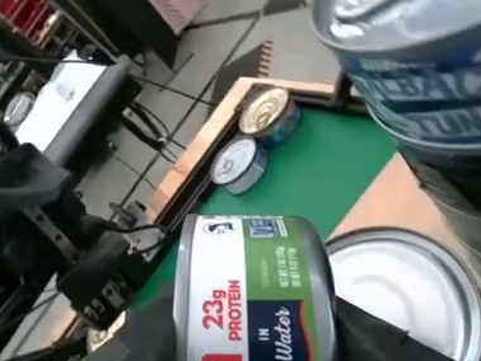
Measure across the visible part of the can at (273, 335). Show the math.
Physical span ≈ 3.1 cm
Edges: (179, 337), (335, 334)
Span in pixels = √((335 − 179)² + (337 − 334)²) = 156 px
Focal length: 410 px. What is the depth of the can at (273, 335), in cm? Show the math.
Depth = focal length × physical span / span in pixels = 410 × 3.1 / 156 = 8.1 cm
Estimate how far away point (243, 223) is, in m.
0.102
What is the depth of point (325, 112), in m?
0.586
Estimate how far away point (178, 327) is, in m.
0.083
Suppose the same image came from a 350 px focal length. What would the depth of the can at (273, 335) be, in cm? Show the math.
Depth = focal length × physical span / span in pixels = 350 × 3.1 / 156 = 7.0 cm
